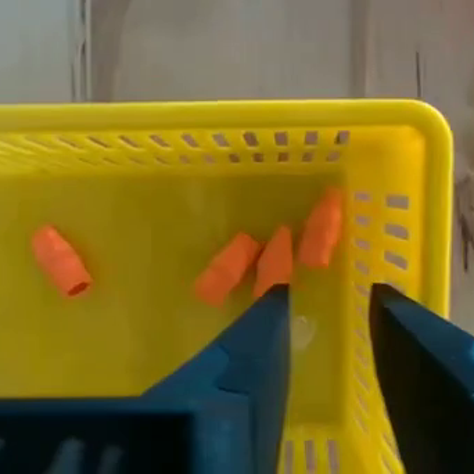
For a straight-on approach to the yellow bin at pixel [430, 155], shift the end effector 1.7 cm to the right and 3.7 cm up.
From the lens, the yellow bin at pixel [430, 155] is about 8.9 cm away.
